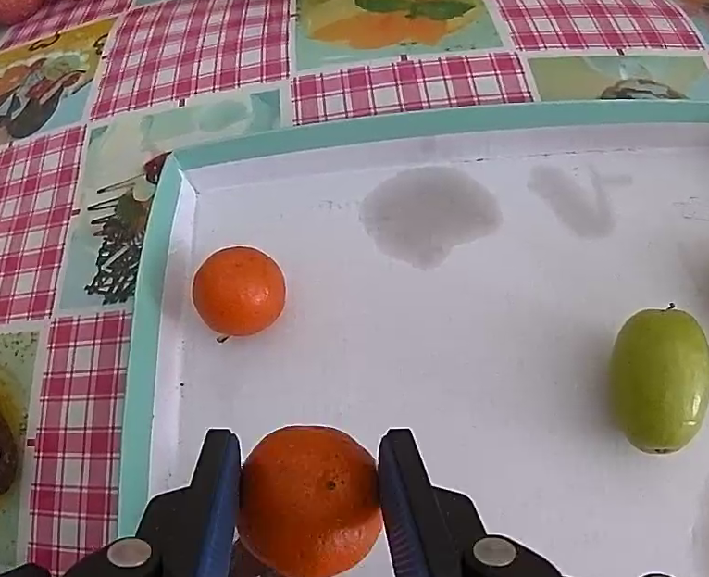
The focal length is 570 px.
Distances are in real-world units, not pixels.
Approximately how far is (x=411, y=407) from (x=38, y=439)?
0.165m

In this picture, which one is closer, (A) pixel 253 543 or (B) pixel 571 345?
(A) pixel 253 543

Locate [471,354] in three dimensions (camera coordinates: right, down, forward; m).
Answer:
(0.045, 0.025, 0.216)

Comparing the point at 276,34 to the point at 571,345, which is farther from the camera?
the point at 276,34

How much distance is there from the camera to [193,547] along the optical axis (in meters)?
0.076

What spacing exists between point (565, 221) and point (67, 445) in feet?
0.785

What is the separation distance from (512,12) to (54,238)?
0.945 feet

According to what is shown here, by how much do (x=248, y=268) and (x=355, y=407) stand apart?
0.218 ft

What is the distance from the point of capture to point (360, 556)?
0.118 metres

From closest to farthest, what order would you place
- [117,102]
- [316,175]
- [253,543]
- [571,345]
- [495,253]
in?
1. [253,543]
2. [571,345]
3. [495,253]
4. [316,175]
5. [117,102]

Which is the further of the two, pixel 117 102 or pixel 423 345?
pixel 117 102

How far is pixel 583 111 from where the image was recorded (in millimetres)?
235

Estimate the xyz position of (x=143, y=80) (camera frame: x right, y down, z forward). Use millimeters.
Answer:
(-125, -127, 310)

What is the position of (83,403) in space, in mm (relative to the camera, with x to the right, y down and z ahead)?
(-119, 51, 227)

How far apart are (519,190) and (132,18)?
293mm

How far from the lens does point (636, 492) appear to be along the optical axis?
0.600 feet

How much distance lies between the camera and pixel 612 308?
21.7cm

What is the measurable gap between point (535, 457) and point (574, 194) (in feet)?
0.392

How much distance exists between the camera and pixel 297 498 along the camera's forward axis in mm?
111

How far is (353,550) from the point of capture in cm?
11.5

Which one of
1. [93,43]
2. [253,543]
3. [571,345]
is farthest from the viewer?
[93,43]

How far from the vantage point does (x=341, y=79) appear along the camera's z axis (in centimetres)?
28.6

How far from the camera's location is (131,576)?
0.067 m
